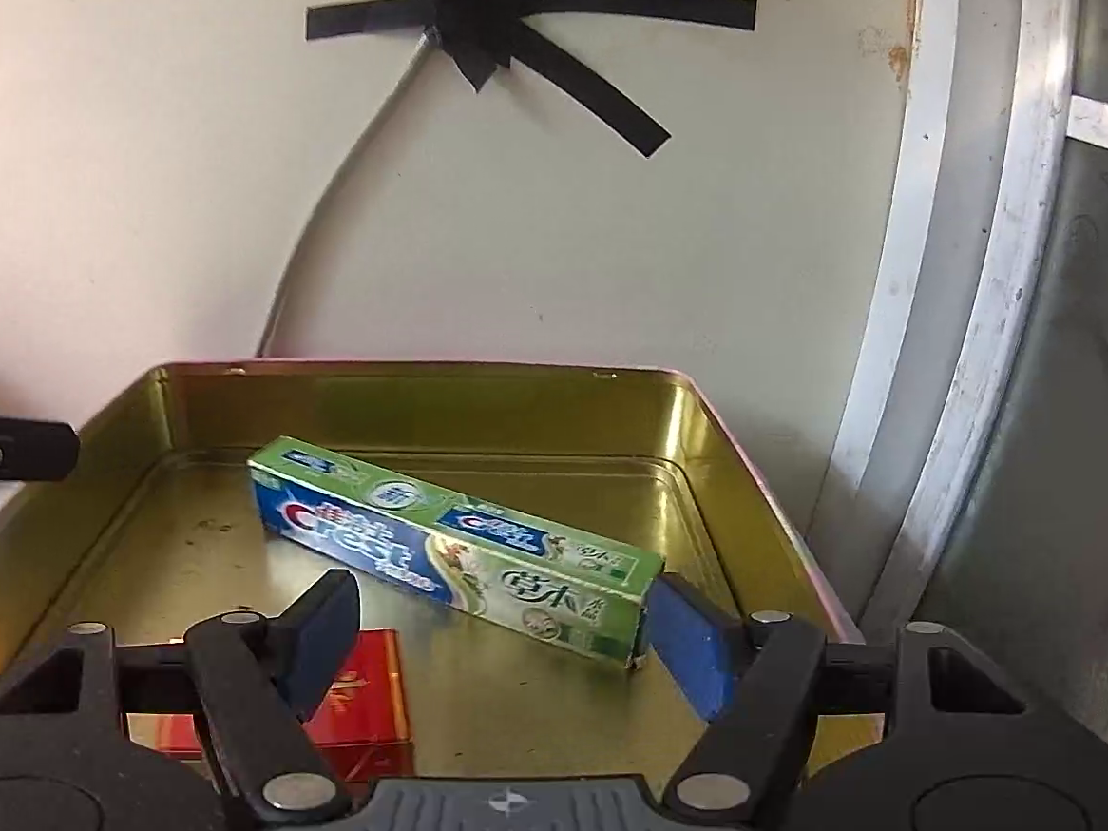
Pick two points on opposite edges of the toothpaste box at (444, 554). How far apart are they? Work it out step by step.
Actual size ≈ 4.6 cm
Edge pixels: (431, 598), (464, 494)
Apparent size = √((464 − 431)² + (598 − 494)²) = 109 px
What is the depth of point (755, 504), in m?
0.261
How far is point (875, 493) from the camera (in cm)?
39.6
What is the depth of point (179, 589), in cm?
28.1
